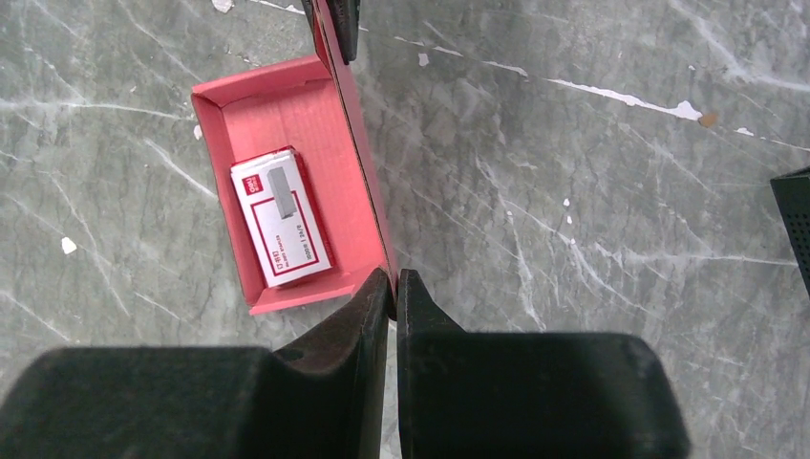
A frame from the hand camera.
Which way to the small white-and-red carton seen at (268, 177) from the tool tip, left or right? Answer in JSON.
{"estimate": "left"}
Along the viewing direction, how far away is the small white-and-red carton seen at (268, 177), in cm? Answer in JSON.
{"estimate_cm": 23.1}
